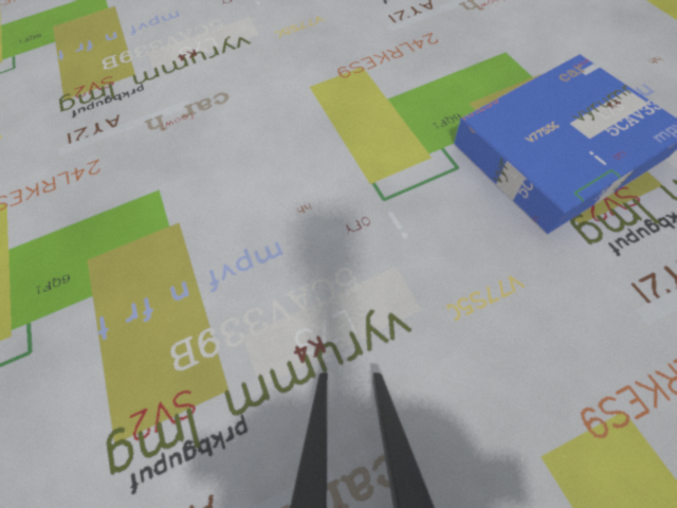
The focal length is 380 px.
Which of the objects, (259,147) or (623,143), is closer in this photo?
(623,143)

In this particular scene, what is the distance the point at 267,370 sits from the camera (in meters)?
0.17

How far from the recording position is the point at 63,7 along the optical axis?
32.0 centimetres

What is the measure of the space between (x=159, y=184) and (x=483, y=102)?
0.654 ft

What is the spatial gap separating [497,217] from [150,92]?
9.37 inches

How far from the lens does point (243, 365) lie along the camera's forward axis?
172 millimetres

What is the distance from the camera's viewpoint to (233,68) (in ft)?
0.87

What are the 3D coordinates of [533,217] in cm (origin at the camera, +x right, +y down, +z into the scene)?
(9.7, -1.8, 19.0)

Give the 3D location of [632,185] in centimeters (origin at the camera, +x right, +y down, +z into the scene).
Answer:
(15.0, -3.5, 19.6)

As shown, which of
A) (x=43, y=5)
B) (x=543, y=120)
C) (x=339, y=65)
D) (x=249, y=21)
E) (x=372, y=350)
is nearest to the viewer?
(x=372, y=350)

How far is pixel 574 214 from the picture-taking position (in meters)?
0.18

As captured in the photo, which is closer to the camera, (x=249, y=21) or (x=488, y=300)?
(x=488, y=300)

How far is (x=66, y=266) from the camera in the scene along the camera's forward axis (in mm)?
204

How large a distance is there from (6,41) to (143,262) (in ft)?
0.85

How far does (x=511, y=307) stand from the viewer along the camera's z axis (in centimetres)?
17.3

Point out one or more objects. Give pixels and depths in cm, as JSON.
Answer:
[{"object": "box", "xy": [567, 140], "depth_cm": 18.8}]

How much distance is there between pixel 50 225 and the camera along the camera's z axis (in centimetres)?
21.7

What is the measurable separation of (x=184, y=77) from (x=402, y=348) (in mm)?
233
